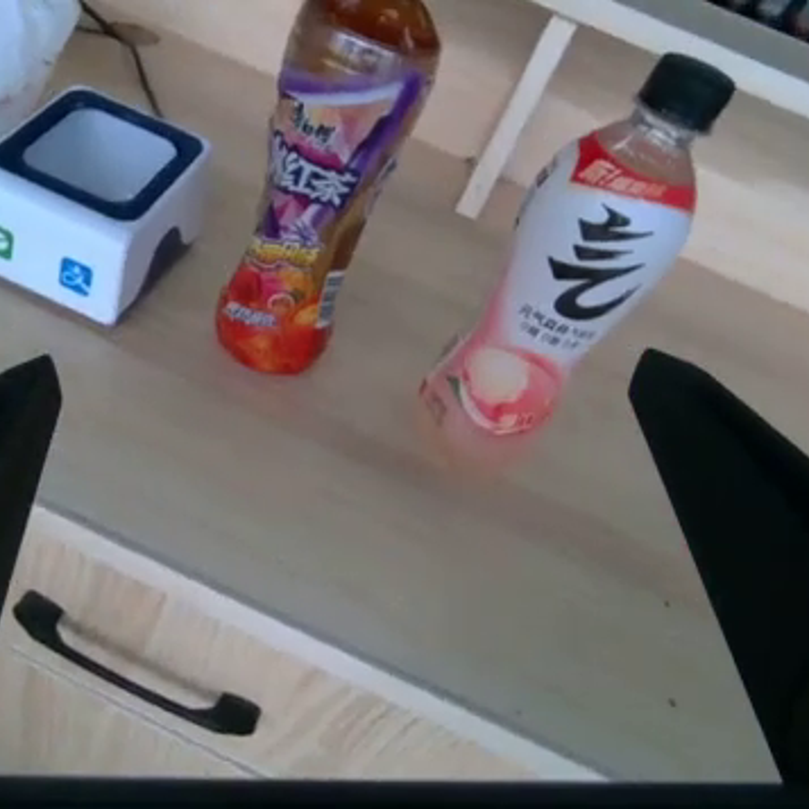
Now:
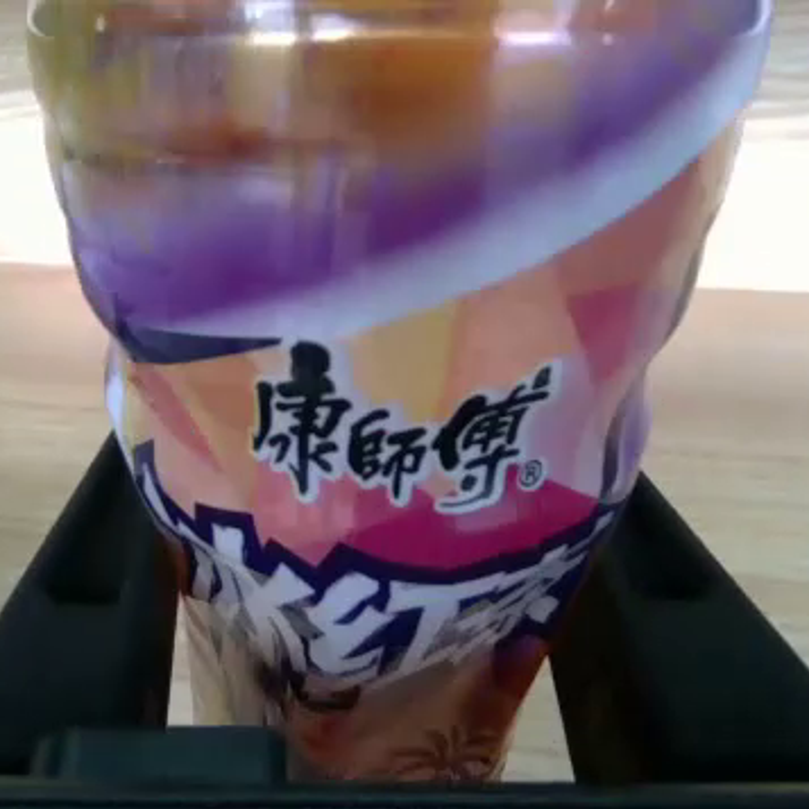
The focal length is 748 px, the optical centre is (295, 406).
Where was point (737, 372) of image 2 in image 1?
hidden
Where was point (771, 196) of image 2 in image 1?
hidden
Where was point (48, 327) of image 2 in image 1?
[220, 92]
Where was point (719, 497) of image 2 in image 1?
hidden
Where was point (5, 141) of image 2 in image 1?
out of view
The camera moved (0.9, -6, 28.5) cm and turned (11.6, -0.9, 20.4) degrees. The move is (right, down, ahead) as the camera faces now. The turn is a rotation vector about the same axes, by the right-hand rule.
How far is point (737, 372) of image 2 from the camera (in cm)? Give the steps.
Same point in image 1: hidden, so can't triangulate
Depth by eye ≈ 32.4 cm
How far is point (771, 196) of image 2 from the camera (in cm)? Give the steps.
Same point in image 1: hidden, so can't triangulate
Depth by eye ≈ 34.8 cm
